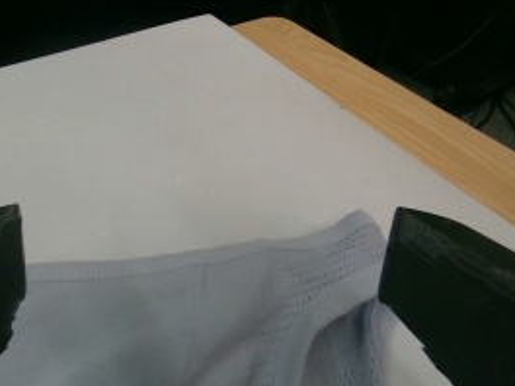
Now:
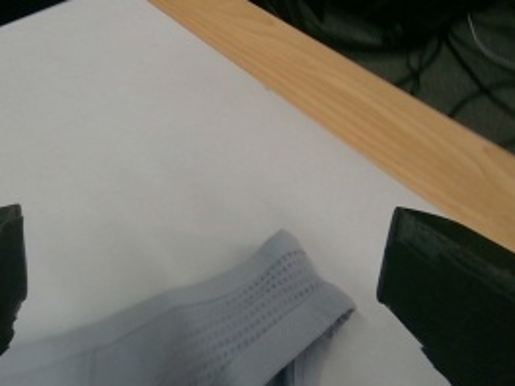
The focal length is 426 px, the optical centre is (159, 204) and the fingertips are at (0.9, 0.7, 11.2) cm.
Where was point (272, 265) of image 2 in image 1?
[351, 232]
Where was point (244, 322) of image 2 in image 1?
[329, 269]
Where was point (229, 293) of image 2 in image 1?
[313, 248]
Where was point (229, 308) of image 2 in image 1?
[313, 257]
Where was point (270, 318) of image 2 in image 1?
[349, 268]
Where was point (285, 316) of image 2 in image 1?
[364, 269]
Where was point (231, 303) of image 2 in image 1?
[315, 254]
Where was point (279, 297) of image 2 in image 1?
[359, 254]
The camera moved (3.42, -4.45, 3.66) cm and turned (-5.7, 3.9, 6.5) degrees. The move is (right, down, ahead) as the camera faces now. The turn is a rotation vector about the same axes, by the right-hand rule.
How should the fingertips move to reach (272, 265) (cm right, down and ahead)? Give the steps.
In image 1: (351, 232)
Lens distortion: small
Corrected for the turn = (351, 232) rotated by (5.7, -3.9, -6.5) degrees = (317, 170)
Shift in y = 170 - 265 = -95 px
Pixels from centre = 170 - 204 = -34 px
Depth = (focal length * move down - pixels from centre * move ahead) / shift = (426 * (-4.45) - (-34) * 3.66) / (-95) = (-1895.7 - (-124.44)) / (-95) = -1771.26 / (-95) = 18.6 cm
Right of the camera = (x - centre x) * depth / focal length = (272 - 159) * 18.6 / 426 = 4.9 cm
Down from the camera = (y - centre y) * depth / focal length = (265 - 204) * 18.6 / 426 = 2.7 cm
Offset = (right, down, depth) - fingertips = (4.9, 2.7, 18.6) - (0.9, 0.7, 11.2) = (4.0, 2.0, 7.4) cm
If I closed now, would that point be between the fingertips? no
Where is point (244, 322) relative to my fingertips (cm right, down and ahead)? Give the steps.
In image 1: (329, 269)
Lens distortion: small
Corrected for the turn = (329, 269) rotated by (5.7, -3.9, -6.5) degrees = (299, 208)
Shift in y = 208 - 322 = -114 px
Pixels from centre = 208 - 204 = 4 px
Depth = (focal length * move down - pixels from centre * move ahead) / shift = (426 * (-4.45) - 4 * 3.66) / (-114) = (-1895.7 - 14.64) / (-114) = -1910.34 / (-114) = 16.8 cm
Right of the camera = (x - centre x) * depth / focal length = (244 - 159) * 16.8 / 426 = 3.4 cm
Down from the camera = (y - centre y) * depth / focal length = (322 - 204) * 16.8 / 426 = 4.7 cm
Offset = (right, down, depth) - fingertips = (3.4, 4.7, 16.8) - (0.9, 0.7, 11.2) = (2.5, 4.0, 5.6) cm
If I closed now, would that point be between the fingertips? no
